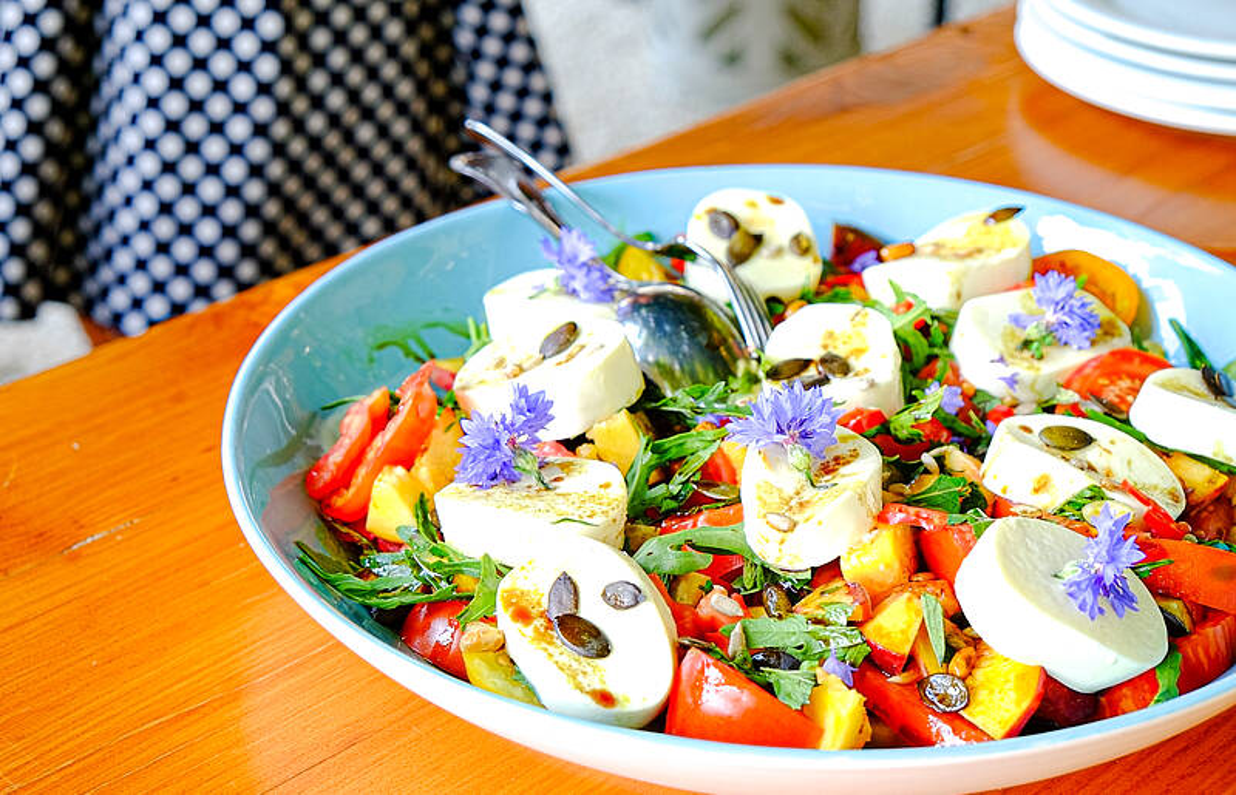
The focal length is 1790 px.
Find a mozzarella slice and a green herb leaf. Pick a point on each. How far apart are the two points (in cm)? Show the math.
Mozzarella slice: pixel (1048, 612), depth ≈ 50.7 cm
Green herb leaf: pixel (692, 558), depth ≈ 56.4 cm
Gap in the image plane ≈ 9.9 cm
Depth gap = 56.4 - 50.7 = 5.7 cm
Straight-line distance = sqrt(gap in the image plane^2 + depth gap^2) = sqrt(9.9^2 + 5.7^2) = 11.4 cm
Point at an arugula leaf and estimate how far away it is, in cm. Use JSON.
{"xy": [797, 636], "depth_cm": 53.6}
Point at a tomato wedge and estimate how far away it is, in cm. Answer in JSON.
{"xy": [390, 445], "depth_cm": 61.9}
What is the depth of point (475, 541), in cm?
56.7
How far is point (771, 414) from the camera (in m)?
0.559
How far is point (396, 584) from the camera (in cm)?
57.6
